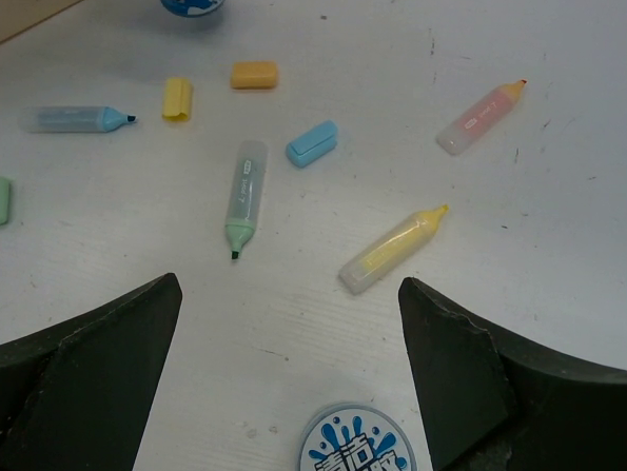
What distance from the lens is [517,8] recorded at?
0.416 metres

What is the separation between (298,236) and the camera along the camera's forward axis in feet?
1.090

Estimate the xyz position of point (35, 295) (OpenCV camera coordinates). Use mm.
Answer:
(-219, 47, 316)

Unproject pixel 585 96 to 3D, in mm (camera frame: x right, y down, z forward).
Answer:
(248, -127, 379)

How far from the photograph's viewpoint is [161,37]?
40.6 centimetres

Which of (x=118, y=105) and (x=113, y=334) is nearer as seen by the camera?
(x=113, y=334)

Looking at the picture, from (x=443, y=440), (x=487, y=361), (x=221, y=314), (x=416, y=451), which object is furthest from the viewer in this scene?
(x=221, y=314)

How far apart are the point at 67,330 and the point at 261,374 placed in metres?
0.219

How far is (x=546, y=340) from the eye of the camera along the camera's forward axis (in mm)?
304

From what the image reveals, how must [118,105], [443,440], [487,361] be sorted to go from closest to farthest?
[487,361], [443,440], [118,105]

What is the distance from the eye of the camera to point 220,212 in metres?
0.340

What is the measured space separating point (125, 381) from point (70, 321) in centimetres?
2.2

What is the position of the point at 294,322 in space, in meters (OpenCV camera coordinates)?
(-0.014, 0.066, 0.309)

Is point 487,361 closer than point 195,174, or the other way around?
point 487,361

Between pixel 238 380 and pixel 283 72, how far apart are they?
10.91 inches

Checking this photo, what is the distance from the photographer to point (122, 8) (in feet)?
1.376

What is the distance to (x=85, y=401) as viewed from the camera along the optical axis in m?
0.087

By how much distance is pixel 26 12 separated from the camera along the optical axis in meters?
0.398

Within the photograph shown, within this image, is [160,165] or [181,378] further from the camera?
[160,165]

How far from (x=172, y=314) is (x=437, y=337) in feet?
0.299

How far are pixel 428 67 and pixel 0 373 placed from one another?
0.405 metres

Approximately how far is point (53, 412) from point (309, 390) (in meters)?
0.234

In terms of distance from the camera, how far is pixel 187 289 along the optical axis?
31.8cm
